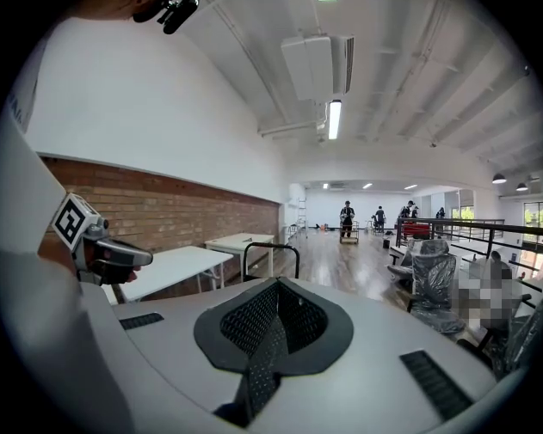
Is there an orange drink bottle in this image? no
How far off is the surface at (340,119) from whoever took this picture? Approximately 2.42 m.
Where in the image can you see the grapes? I can't spot any grapes.
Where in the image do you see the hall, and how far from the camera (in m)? (349,218), 4.12 m
